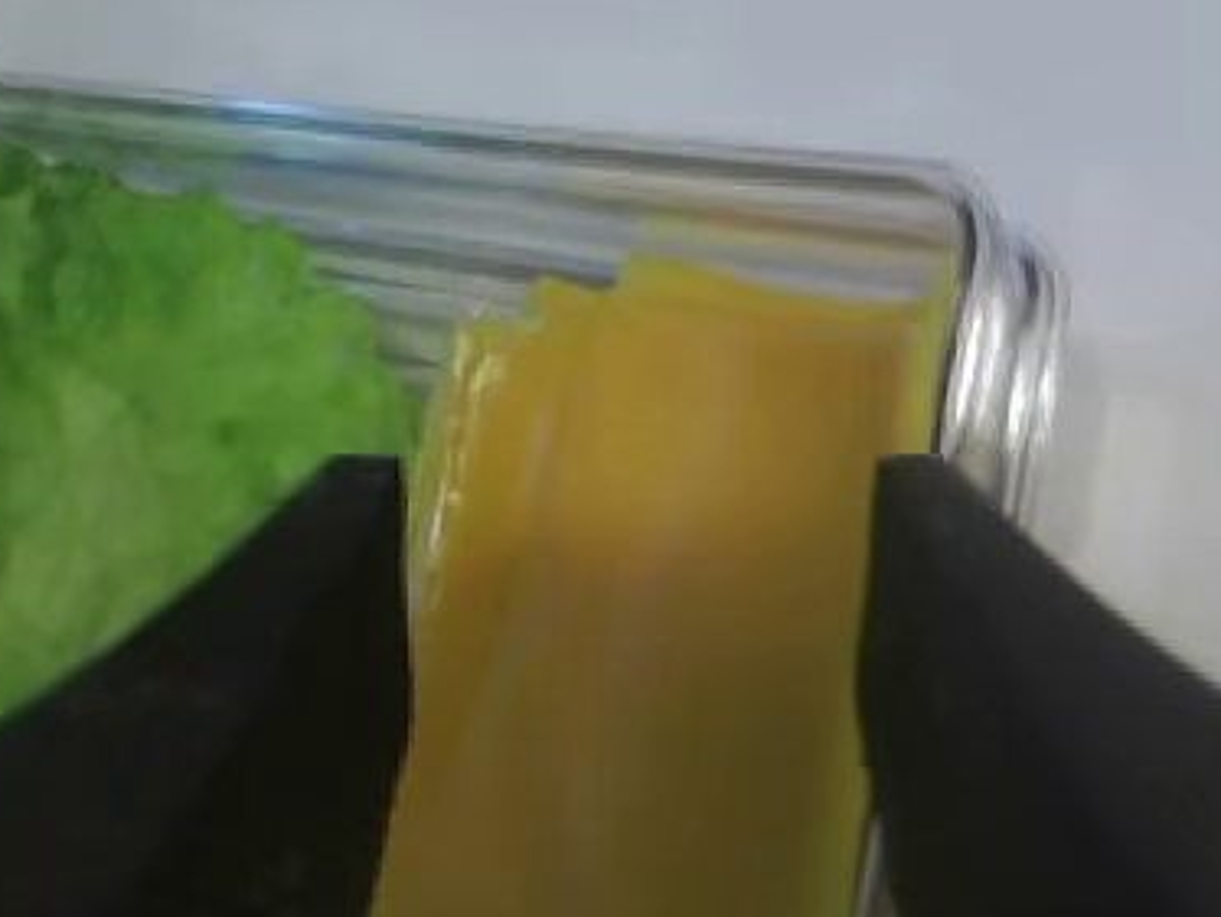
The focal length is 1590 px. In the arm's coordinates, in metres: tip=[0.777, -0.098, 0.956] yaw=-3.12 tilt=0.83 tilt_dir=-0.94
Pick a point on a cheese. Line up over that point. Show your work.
Cheese: at (648, 657)
Going straight down, the gripper lands at: (1067, 626)
Gap right in the picture ≈ -0.039 m
Gap up in the picture ≈ -0.005 m
Picture right, in the arm's axes = (cos(yaw), sin(yaw)) = (cos(-3.12), sin(-3.12)) = (-1.000, -0.022)
Picture up, in the arm's axes = (-sin(yaw), cos(yaw)) = (0.022, -1.000)
Move = gap right × picture right + gap up × picture up = -0.039 × (-1.000, -0.022) + (-0.005) × (0.022, -1.000) = (0.039, 0.006) m
Target = tip + move = (0.777, -0.098) + (0.039, 0.006) = (0.816, -0.092) m
Length of the move = √(0.039² + 0.006²) = 0.039 m
Lined up already (within 0.02 m)? 0.039 ≥ 0.02, so no
